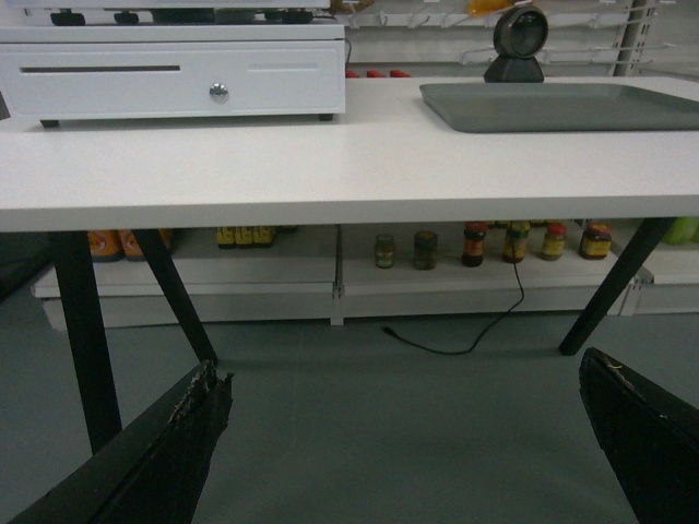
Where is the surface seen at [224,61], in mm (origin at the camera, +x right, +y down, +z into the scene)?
(-152, -241, 506)

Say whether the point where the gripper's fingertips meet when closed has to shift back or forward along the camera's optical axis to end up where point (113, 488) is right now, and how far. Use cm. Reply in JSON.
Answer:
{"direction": "back", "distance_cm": 3.5}

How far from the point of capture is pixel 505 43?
781 millimetres

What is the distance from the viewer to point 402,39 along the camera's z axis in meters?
1.342

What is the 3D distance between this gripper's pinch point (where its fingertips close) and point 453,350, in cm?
124.2

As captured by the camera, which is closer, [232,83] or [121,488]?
[121,488]

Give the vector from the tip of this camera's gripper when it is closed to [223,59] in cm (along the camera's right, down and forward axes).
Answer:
(-16.2, -26.6, 40.5)

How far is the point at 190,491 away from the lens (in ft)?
0.285

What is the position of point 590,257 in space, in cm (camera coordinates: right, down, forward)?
(74.7, -4.1, 139.8)

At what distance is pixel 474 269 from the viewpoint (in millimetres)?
1367

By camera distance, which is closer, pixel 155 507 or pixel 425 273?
pixel 155 507

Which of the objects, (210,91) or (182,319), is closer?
(210,91)

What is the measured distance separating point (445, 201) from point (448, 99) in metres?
0.435

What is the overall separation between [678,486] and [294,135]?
1.604 feet

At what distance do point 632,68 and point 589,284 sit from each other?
0.733 metres

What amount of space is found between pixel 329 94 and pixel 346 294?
2.741 ft

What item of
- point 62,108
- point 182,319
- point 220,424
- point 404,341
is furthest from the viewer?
point 404,341

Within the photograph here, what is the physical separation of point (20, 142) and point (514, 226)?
1.218m

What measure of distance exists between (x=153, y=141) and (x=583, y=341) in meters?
1.188

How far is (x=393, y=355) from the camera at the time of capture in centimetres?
127.6

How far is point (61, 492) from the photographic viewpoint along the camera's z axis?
0.065 meters

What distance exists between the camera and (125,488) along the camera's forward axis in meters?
0.066

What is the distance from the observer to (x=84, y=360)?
600 millimetres

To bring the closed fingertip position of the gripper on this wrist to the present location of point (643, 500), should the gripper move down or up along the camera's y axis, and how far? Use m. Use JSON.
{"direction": "down", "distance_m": 0.021}

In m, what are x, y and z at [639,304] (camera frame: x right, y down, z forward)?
(0.922, 0.112, 1.420)

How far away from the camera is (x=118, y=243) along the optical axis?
138.6cm

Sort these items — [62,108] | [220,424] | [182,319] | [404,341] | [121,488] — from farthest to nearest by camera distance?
[404,341]
[182,319]
[62,108]
[220,424]
[121,488]
